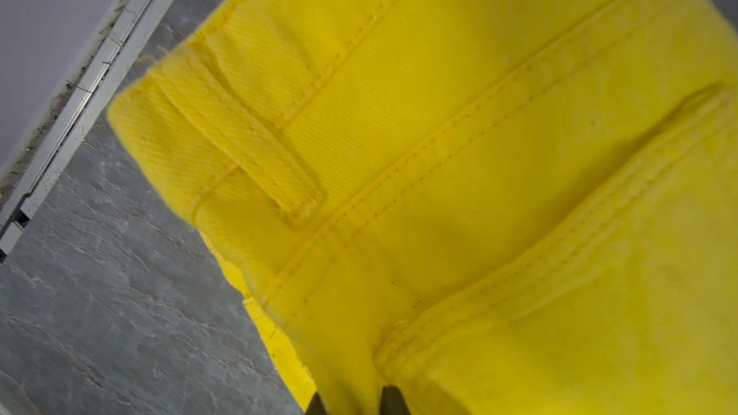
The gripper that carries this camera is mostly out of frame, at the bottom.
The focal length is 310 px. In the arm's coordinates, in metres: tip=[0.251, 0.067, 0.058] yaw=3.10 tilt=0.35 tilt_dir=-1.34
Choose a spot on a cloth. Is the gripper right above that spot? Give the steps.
Cloth: at (467, 162)
Where the gripper would land: (347, 407)
Error right in the picture ≈ 0.038 m
Error up in the picture ≈ 0.072 m
Picture right, in the arm's axes = (cos(yaw), sin(yaw)) = (cos(3.10), sin(3.10)) = (-0.999, 0.042)
Picture up, in the arm's axes = (-sin(yaw), cos(yaw)) = (-0.042, -0.999)
Move = error right * picture right + error up * picture up = 0.038 * (-0.999, 0.042) + 0.072 * (-0.042, -0.999) = (-0.041, -0.070) m
Target = tip + move = (0.251, 0.067) + (-0.041, -0.070) = (0.210, -0.003) m
Length of the move = sqrt((-0.041)^2 + (-0.070)^2) = 0.081 m
Lined up (within 0.02 m)? 0.081 >= 0.02, so no
